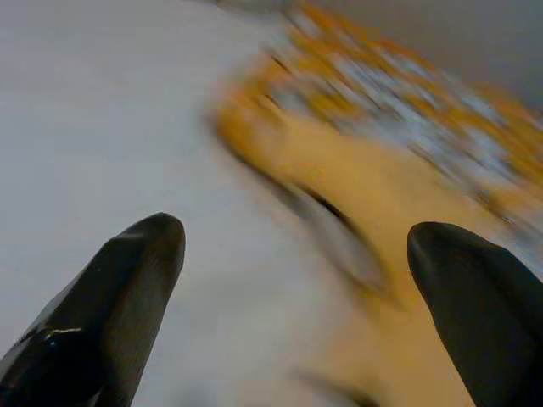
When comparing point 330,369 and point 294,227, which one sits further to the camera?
point 294,227

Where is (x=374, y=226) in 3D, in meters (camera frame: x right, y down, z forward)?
(0.080, 0.020, 0.268)

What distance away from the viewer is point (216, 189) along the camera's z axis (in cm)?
30.3

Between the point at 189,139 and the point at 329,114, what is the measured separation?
0.730 feet

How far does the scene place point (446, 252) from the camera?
0.084 metres

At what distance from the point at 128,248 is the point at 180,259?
1.18 inches

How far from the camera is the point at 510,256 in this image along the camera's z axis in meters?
0.076

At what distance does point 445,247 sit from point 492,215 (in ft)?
1.148

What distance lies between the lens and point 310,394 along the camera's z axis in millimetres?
176

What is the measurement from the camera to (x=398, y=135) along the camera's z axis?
0.499 meters

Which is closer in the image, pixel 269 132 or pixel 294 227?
pixel 294 227

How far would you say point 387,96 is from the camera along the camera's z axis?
2.143 ft

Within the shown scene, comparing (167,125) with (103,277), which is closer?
(103,277)

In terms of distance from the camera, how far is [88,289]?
63mm

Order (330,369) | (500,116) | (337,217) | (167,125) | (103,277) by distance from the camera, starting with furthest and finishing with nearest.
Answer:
(500,116), (167,125), (337,217), (330,369), (103,277)

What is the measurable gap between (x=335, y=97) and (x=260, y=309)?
1.419 ft

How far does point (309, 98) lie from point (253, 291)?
377 millimetres

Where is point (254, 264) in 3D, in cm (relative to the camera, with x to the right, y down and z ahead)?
(-1.2, 4.5, 24.2)

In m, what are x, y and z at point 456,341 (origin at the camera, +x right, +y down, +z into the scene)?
(0.043, 0.033, 0.080)

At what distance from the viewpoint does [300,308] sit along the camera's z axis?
0.219 metres

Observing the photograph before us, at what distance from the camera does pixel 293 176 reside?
309mm

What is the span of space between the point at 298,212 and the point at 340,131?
0.192 metres

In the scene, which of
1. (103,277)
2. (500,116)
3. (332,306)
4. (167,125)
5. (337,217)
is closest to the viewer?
(103,277)
